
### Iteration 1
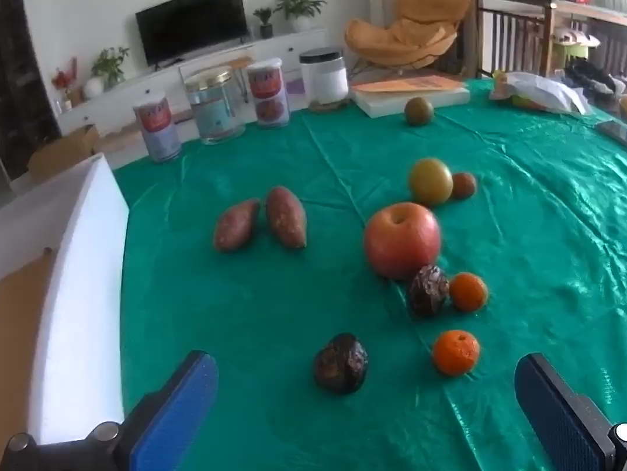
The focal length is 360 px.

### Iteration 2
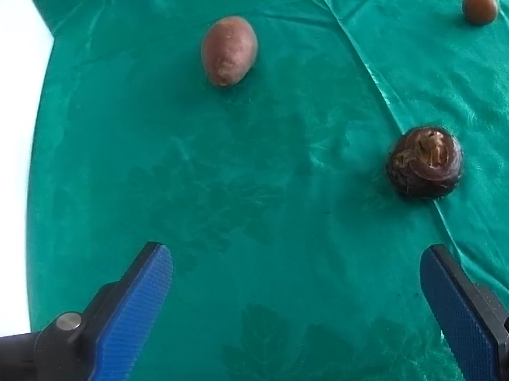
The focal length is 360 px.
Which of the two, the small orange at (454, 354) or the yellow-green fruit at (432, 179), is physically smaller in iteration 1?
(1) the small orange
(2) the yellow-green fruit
(1) the small orange
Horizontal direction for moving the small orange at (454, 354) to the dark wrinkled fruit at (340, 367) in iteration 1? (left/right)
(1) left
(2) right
(1) left
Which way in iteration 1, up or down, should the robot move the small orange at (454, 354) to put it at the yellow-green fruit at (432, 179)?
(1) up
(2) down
(1) up
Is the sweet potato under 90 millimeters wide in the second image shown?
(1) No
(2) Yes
(2) Yes
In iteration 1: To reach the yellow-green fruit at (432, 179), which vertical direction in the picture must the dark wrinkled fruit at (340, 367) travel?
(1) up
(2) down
(1) up
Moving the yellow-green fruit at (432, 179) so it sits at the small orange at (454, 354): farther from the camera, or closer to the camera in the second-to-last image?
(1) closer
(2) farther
(1) closer
